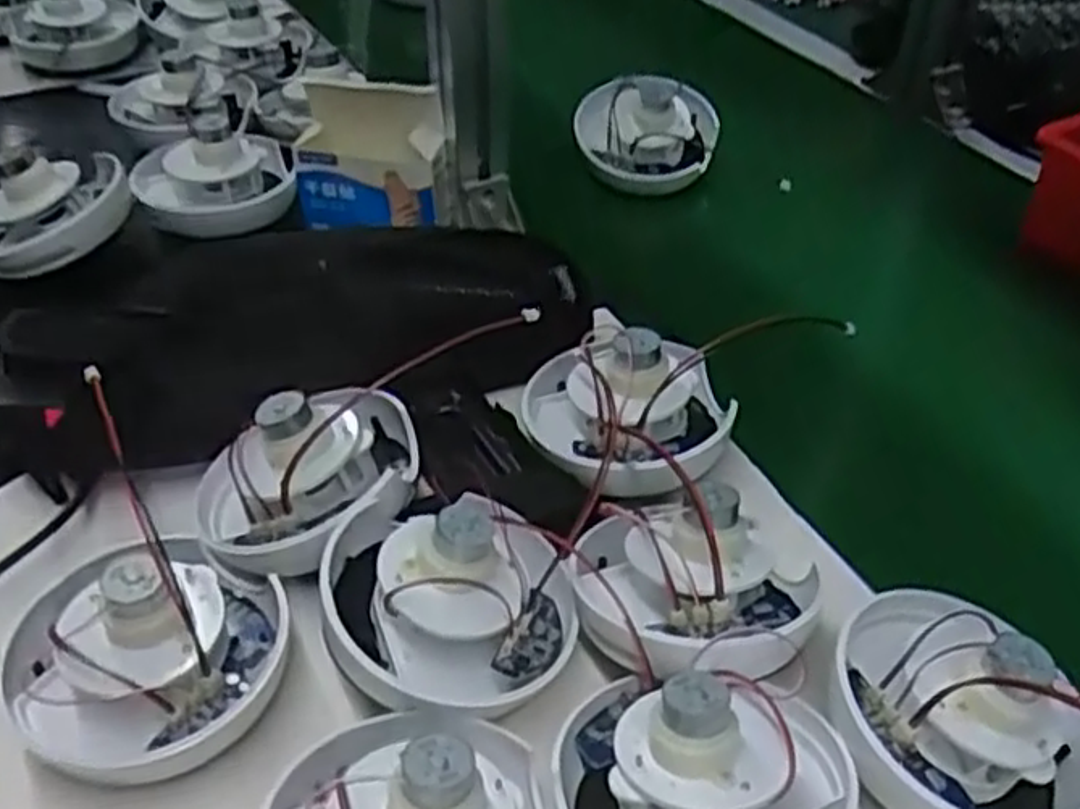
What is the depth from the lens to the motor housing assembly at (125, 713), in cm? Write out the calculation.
Edges: (4, 661), (287, 661)
Real size across the line of sight ≈ 11.2 cm
Size in the image = 287 − 4 = 283 px
Focal length ≈ 1020 px
Depth = focal length × real size ÷ size in the image = 1020 × 11.2 ÷ 283 = 40.4 cm
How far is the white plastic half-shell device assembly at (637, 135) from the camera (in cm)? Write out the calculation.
Edges: (573, 131), (720, 131)
Real size across the line of sight ≈ 11.1 cm
Size in the image = 720 − 573 = 147 px
Depth = focal length × real size ÷ size in the image = 1020 × 11.1 ÷ 147 = 77.0 cm
